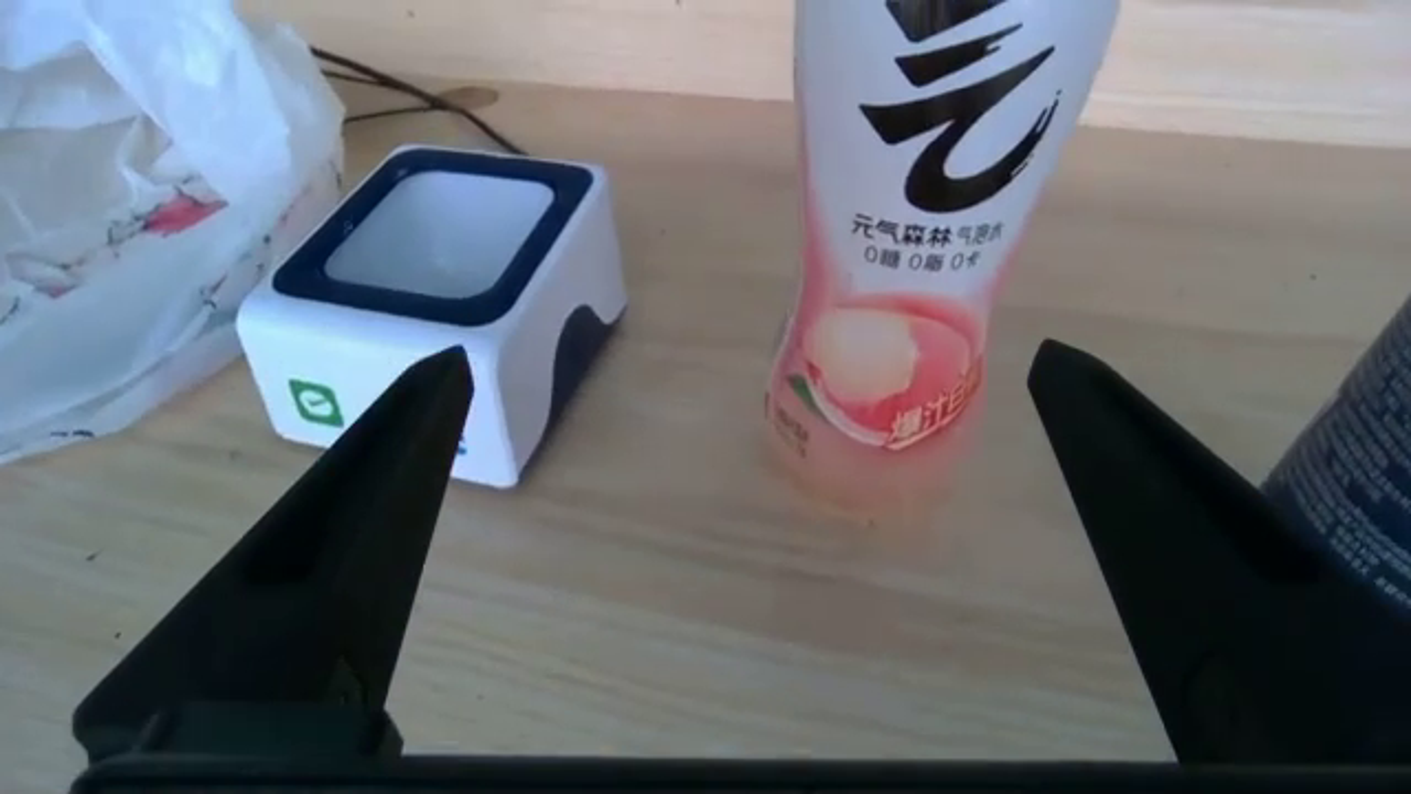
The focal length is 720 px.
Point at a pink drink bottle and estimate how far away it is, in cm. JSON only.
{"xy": [938, 243], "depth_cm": 16.3}
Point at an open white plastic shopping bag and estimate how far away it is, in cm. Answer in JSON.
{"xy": [122, 221], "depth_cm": 37.6}
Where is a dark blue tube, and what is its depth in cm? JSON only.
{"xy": [1363, 453], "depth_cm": 17.5}
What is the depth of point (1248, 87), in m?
0.414
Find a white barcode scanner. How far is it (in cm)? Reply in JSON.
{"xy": [442, 309], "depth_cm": 21.4}
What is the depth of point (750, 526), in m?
0.234
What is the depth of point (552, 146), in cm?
45.2
